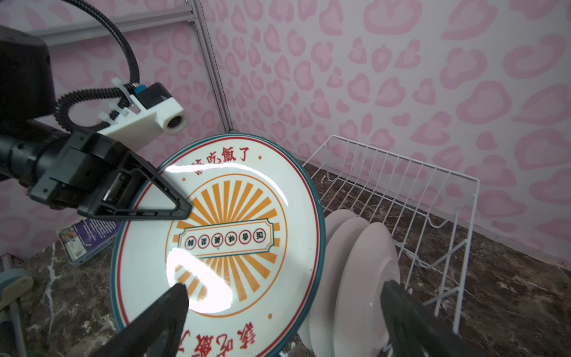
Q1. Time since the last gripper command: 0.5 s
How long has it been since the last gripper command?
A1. 0.5 seconds

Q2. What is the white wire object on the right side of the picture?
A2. It is a dish rack.

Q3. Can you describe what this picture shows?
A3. A black robot gripper holds a large decorated plate near a white wire dish rack with more plates, on a dark surface in front of a wall with a pink heart pattern.

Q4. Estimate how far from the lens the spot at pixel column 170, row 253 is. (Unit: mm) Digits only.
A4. 196

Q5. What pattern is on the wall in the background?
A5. The wall is covered in pink hearts.

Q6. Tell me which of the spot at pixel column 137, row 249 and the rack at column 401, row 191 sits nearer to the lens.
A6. spot at pixel column 137, row 249

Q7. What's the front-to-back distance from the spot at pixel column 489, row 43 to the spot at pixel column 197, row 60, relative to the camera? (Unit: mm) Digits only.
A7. 399

